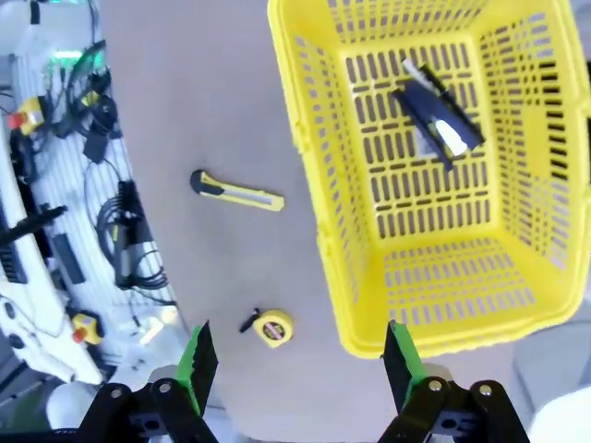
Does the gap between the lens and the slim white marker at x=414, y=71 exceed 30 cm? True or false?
true
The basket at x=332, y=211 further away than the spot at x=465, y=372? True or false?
false
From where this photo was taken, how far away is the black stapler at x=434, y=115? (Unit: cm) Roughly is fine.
Somewhere near 35 cm.
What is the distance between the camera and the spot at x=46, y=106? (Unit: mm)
Looks like 624 mm.
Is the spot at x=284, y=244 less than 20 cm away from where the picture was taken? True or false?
false
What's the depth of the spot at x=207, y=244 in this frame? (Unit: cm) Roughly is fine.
Roughly 52 cm from the viewpoint.
